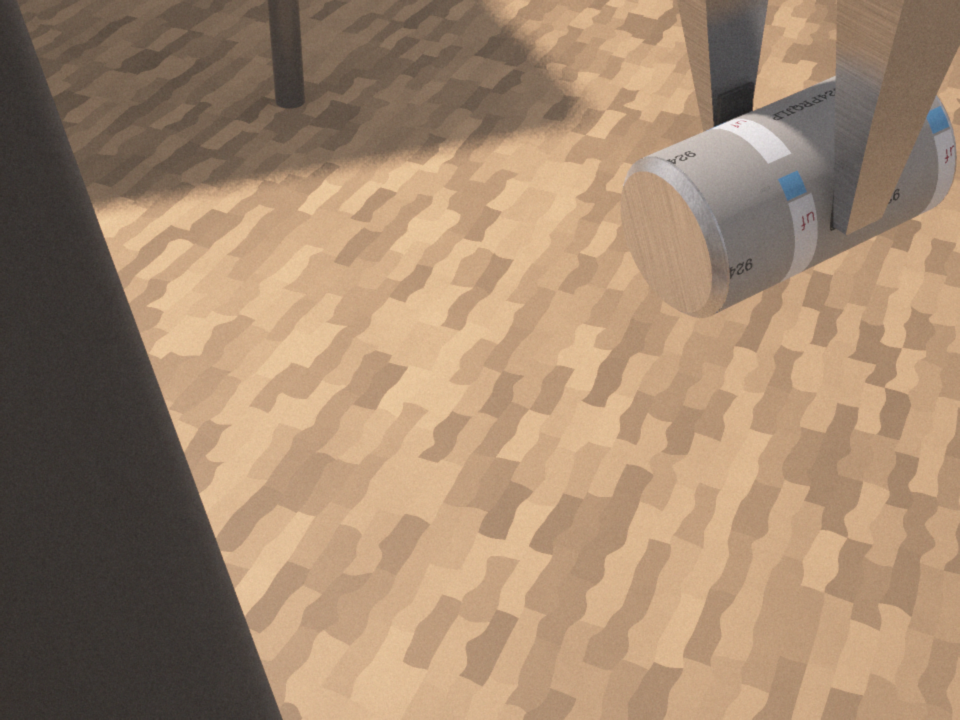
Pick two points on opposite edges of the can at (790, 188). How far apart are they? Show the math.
Real span ~ 6.4 cm
Opposite edges: (754, 110), (825, 260)
Span in pixels = sqrt((825 - 754)**2 + (260 - 110)**2) = 166 px
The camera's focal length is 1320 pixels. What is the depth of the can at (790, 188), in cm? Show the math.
Depth = focal length * real span / span in pixels = 1320 * 6.4 / 166 = 50.9 cm
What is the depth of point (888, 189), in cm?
48.5
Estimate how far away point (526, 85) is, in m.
1.28
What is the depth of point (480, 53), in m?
1.33
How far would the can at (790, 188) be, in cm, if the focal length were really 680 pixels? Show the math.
Depth = focal length * real span / span in pixels = 680 * 6.4 / 166 = 26.2 cm
